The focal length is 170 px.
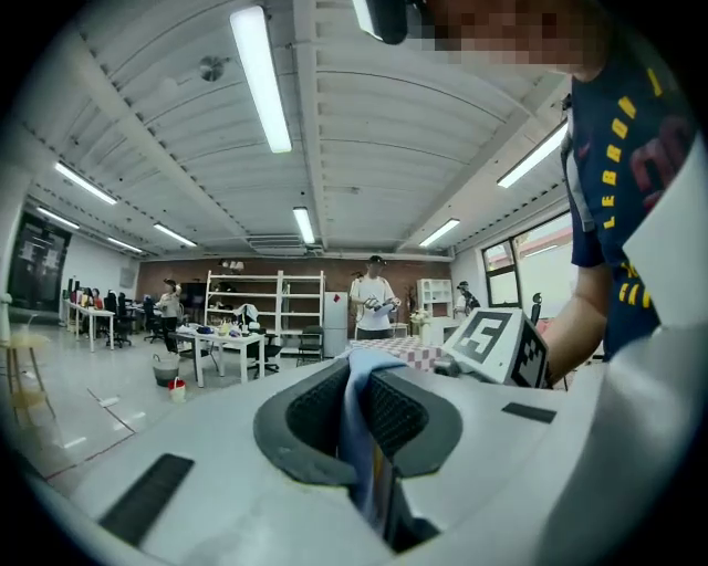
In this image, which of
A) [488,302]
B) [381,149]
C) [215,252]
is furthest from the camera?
[215,252]

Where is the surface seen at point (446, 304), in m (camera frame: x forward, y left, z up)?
(4.590, -2.828, -0.753)

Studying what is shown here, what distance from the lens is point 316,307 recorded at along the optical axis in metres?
4.081

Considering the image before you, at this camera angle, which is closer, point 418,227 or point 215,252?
point 418,227

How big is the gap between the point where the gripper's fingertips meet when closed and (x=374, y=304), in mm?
1905

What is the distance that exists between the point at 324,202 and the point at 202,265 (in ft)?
13.924

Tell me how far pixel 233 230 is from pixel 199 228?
1098 mm

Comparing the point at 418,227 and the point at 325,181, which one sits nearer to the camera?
the point at 325,181

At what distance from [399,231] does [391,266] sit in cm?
111.4

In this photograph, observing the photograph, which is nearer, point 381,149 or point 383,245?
point 381,149

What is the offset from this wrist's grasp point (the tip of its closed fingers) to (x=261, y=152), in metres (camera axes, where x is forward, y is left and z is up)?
(1.485, 1.088, 1.593)

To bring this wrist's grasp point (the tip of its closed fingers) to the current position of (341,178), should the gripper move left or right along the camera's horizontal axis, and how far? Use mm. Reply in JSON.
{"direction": "left", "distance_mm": 154}

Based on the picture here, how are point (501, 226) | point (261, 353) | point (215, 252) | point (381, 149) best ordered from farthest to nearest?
point (215, 252) → point (501, 226) → point (261, 353) → point (381, 149)

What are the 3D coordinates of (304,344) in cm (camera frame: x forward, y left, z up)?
(340.8, 100.1, -140.1)

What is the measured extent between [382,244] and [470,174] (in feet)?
9.452

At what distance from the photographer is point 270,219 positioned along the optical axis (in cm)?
319.0

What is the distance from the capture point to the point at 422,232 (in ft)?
11.883

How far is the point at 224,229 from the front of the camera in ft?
10.929

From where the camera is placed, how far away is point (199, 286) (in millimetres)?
3810

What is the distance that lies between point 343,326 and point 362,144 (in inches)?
135.58

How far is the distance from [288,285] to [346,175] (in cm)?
290.3

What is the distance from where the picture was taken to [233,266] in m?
3.763

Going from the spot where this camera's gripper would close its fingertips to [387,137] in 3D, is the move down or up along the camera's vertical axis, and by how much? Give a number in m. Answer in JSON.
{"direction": "up", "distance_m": 1.658}

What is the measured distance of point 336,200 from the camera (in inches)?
107.79

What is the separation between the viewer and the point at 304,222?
2.667 m

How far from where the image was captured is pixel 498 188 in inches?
81.19

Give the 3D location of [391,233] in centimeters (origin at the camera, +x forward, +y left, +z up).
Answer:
(396.5, -96.8, 111.6)
